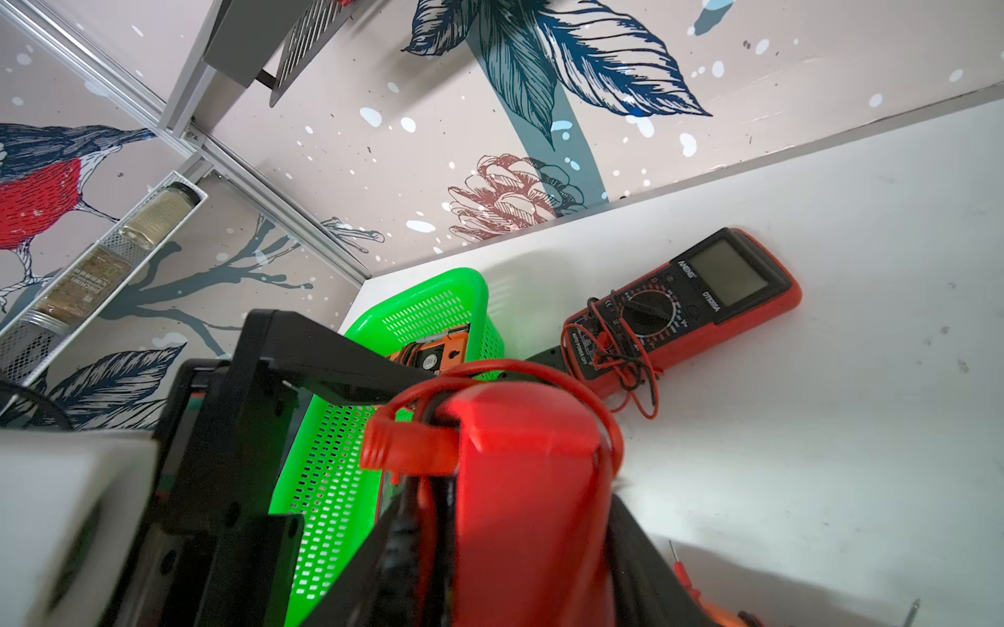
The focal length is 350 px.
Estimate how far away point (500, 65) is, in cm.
43.6
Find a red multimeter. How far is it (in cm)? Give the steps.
Position in the image: (723, 288)
Opposite edges: (655, 270), (697, 354)
Apparent size = √((697 - 655)² + (354 - 270)²) = 94 px
Actual size ≈ 8.3 cm
Depth = focal length · actual size / apparent size = 350 · 8.3 / 94 = 30.9 cm
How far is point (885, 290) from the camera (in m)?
0.259
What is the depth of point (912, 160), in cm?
29.5
